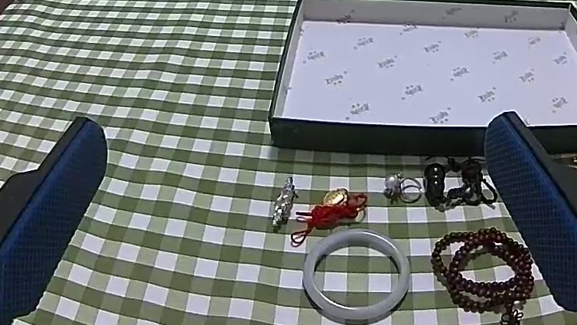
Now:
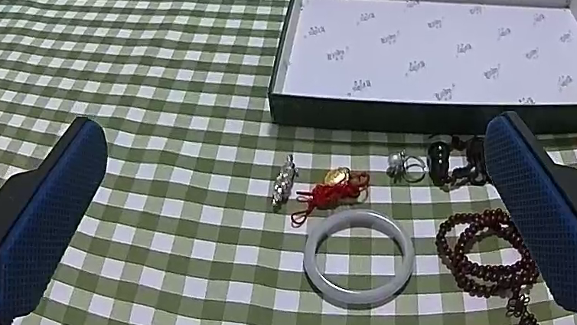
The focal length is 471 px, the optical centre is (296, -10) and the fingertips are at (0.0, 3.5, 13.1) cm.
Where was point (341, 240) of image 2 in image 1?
[339, 258]
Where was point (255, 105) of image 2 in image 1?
[256, 128]
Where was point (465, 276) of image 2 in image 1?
[460, 292]
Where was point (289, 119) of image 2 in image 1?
[289, 142]
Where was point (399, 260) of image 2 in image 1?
[395, 278]
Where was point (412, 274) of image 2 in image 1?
[408, 290]
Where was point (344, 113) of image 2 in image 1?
[343, 136]
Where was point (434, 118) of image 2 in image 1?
[430, 141]
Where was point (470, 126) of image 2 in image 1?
[465, 148]
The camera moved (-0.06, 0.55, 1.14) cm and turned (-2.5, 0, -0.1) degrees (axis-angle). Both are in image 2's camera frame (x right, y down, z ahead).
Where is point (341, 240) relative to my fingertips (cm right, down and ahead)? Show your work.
In image 1: (339, 258)
Lens distortion: too large to triangulate
Depth by eye: about 27.6 cm
Right of the camera: about 2.9 cm
Down from the camera: about 16.3 cm
From the fingertips = (right, down, depth) - fingertips = (2.9, 16.3, 27.6) - (0.0, 3.5, 13.1) = (2.9, 12.8, 14.5) cm
If I closed now, would that point be between the fingertips? no
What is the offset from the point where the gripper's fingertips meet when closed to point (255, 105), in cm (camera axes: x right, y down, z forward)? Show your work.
In image 1: (256, 128)
Lens distortion: small
With the camera's turn undone = (256, 128) rotated by (2.5, 0, 0.1) degrees = (256, 106)
Disparity in x = 256 - 255 = 1 px, too small to triangulate
Depth by eye: about 38.9 cm
Right of the camera: about -3.5 cm
Down from the camera: about 9.7 cm
From the fingertips = (right, down, depth) - fingertips = (-3.5, 9.7, 38.9) - (0.0, 3.5, 13.1) = (-3.5, 6.2, 25.8) cm
If I closed now, would that point be between the fingertips? no
